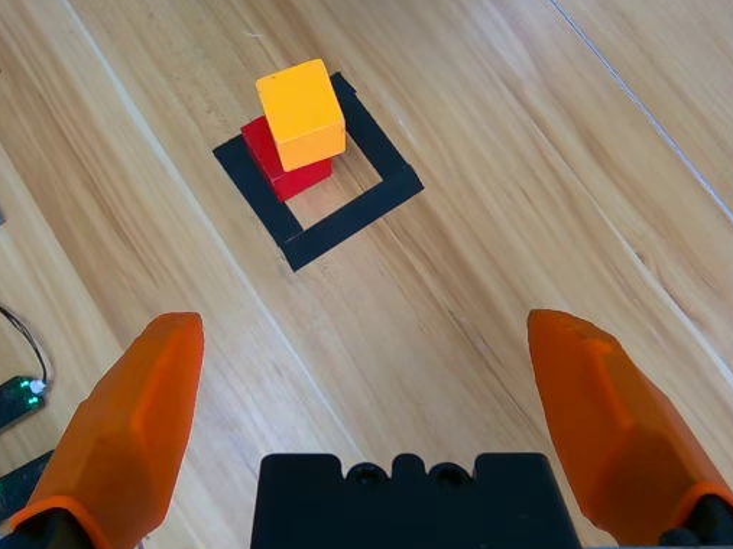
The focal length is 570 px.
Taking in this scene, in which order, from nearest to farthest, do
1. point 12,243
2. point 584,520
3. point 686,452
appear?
point 686,452 → point 584,520 → point 12,243

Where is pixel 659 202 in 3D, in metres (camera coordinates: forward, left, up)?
(0.379, -0.192, 0.047)

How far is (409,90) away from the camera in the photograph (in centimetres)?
39.4

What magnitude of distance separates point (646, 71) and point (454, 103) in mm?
134

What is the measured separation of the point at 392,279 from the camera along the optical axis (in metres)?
0.37

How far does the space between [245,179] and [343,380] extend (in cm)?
14.8

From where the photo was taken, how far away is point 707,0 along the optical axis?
1.346ft

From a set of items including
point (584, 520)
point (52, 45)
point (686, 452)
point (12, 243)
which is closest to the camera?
point (686, 452)

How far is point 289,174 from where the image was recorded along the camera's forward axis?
350 millimetres

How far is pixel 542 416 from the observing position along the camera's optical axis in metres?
0.35

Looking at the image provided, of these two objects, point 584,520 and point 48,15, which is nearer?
point 584,520

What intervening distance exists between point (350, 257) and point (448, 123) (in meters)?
0.11

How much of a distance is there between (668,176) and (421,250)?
17.2 cm

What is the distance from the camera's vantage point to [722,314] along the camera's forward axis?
0.36m

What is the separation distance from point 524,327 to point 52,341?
0.30 metres

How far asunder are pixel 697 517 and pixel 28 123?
436 mm

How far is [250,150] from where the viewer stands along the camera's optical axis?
0.38m

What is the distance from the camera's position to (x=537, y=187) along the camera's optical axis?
1.248ft

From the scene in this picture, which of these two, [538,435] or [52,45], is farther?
[52,45]

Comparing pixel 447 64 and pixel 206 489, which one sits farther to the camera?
pixel 447 64

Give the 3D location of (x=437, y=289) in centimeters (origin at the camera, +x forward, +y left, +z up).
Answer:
(36.5, -4.5, -1.0)

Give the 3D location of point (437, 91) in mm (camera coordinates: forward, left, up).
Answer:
(394, -48, 124)

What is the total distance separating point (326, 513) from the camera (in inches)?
2.86
